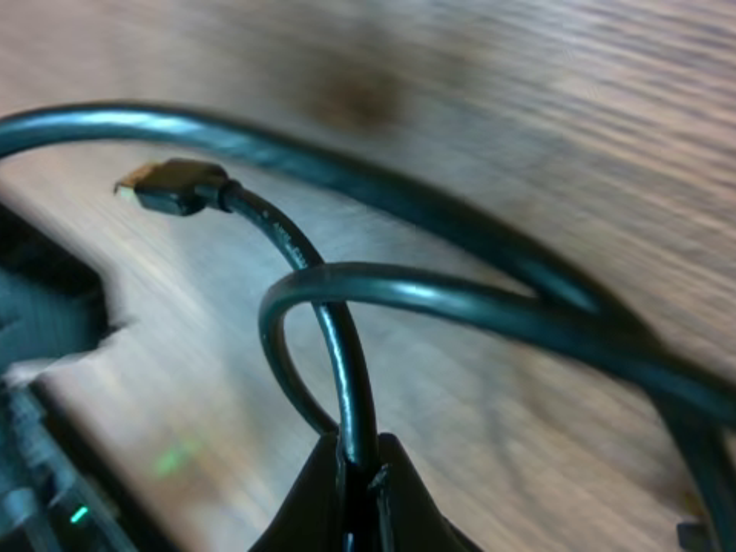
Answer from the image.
Guess how far the surface at (x=555, y=51) is from the lens. Give it in centimeters.
=> Relative to the camera, the surface at (x=555, y=51) sits at a depth of 12.5 centimeters.
Of the surface at (x=704, y=83) and the surface at (x=184, y=28), which lies nearer to the camera?
=> In the comparison between the surface at (x=704, y=83) and the surface at (x=184, y=28), the closer to the camera is the surface at (x=704, y=83).
Find out if the surface at (x=733, y=351) is farther than 7.8 centimeters from the camera
=> yes
Distance of the surface at (x=721, y=160) from the lens in centimeters?
=> The photo places the surface at (x=721, y=160) at a depth of 11.1 centimeters.
